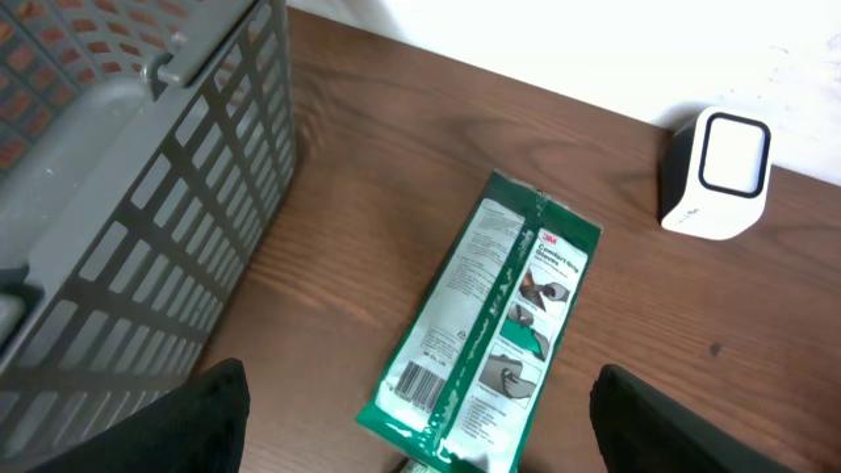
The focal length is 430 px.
1. Depth of the long green packet near [451, 406] from the viewer in m? Digits only.
0.361
2. What planar move lines the claw up with the barcode near [418, 388], no forward motion in m? Digits only. Positive means right and down.
-0.004, 0.203
3. Could you estimate how far the grey basket near [138, 256] is from the fingertips of the gripper in m? Digits only.
0.173
